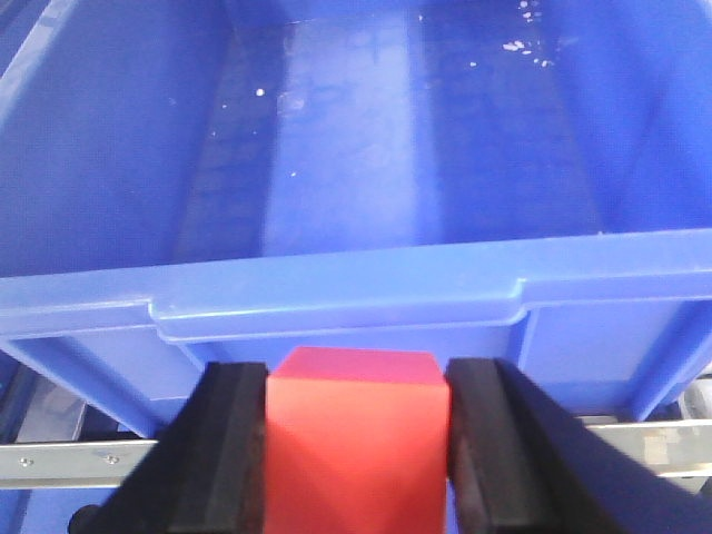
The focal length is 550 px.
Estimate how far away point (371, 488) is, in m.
0.10
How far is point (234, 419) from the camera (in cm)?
8.9
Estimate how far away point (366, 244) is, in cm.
40.0
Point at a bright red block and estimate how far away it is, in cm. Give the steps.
Location: (356, 439)
Edge pixels: (265, 440), (448, 443)
Span in the image = √((448 − 265)² + (443 − 440)²) = 183 px
Real span ≈ 3.0 cm
Depth = focal length × real span ÷ span in the image = 550 × 3.0 ÷ 183 = 9.0 cm
